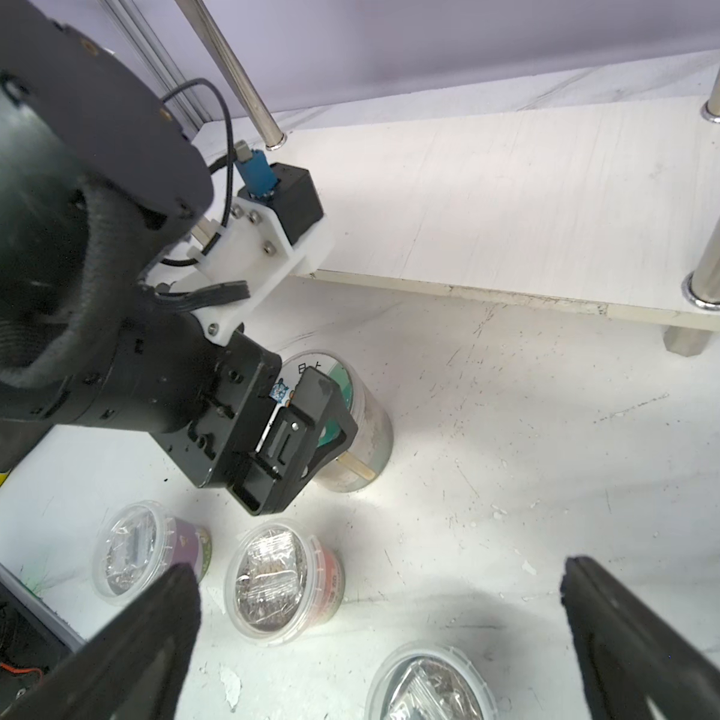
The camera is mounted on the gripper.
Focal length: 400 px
How far off is the lid located at column 426, row 683 from the fingertips in each gripper direction in cm? Digits only. Positive means right and up and forward.
Answer:
[+2.5, -15.4, +5.5]
What about the container located at column 146, row 538, within 15 centimeters of the jaw tips?
Answer:
No
